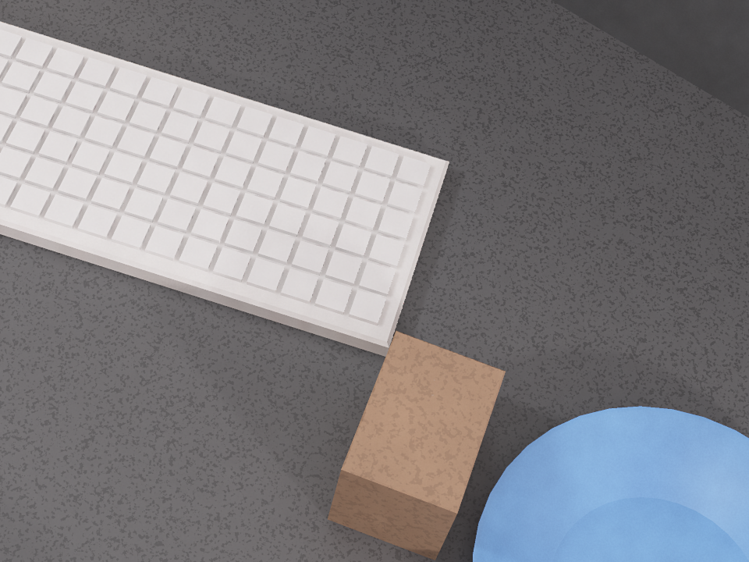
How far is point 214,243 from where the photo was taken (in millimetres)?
774

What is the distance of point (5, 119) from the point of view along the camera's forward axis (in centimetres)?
79.5

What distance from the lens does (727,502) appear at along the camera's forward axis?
740mm

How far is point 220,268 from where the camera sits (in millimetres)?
763

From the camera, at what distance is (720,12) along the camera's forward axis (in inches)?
33.33

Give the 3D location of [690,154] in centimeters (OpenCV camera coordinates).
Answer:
(19.2, -7.7, 86.9)

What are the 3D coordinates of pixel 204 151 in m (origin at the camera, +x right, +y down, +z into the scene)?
(-0.095, -0.073, 0.802)

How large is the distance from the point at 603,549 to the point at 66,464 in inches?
10.71

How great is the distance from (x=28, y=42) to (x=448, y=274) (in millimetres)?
276

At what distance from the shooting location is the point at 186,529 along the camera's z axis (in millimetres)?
703

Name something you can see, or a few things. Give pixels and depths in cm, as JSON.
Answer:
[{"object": "keyboard", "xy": [209, 190], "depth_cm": 78.8}]

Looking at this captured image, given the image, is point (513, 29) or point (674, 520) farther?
point (513, 29)

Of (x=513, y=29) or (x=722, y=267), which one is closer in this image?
(x=722, y=267)

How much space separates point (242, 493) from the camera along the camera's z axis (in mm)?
717

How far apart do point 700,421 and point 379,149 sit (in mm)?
234

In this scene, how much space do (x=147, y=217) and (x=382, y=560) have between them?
8.81 inches

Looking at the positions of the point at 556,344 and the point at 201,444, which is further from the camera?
the point at 556,344

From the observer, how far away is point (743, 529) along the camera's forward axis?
73.5cm
